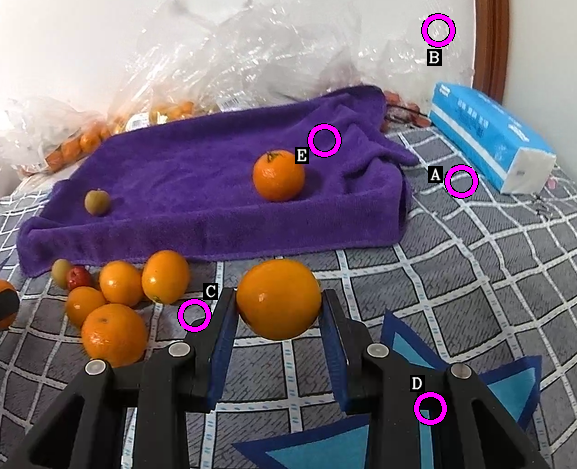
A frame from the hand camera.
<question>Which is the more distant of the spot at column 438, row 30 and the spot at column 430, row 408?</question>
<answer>the spot at column 438, row 30</answer>
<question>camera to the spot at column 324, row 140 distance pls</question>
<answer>28.3 cm</answer>
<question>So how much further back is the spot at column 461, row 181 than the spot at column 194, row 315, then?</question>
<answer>5.9 cm</answer>
